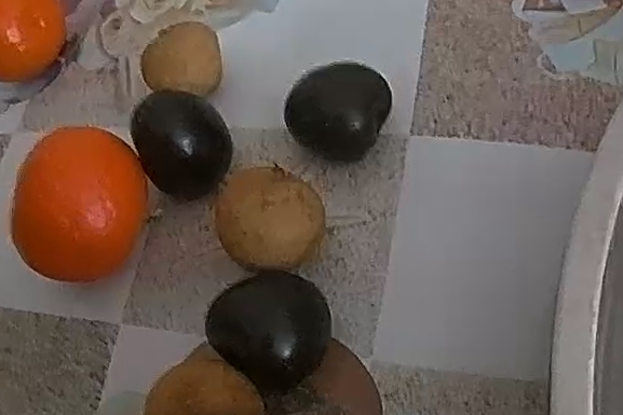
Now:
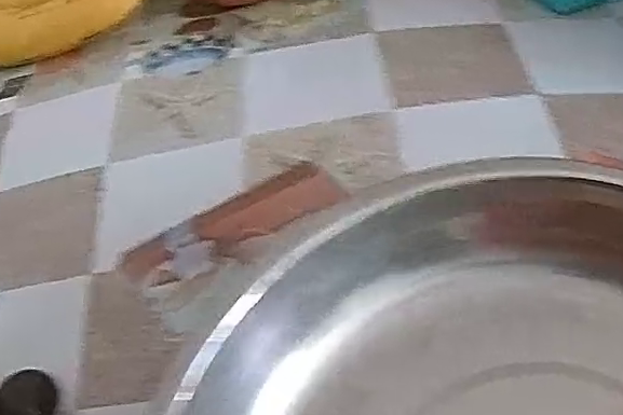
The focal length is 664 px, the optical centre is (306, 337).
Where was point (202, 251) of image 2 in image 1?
out of view
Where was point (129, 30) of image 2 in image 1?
out of view
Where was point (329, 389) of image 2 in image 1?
out of view
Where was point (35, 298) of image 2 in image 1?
out of view
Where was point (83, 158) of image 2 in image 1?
out of view
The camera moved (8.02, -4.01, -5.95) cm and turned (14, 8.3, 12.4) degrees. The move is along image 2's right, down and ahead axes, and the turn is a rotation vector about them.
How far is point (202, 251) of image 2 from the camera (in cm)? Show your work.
Same point in image 1: out of view, so can't triangulate
Depth: about 25.9 cm
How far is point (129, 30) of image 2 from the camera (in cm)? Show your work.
Same point in image 1: out of view, so can't triangulate
Depth: about 35.8 cm
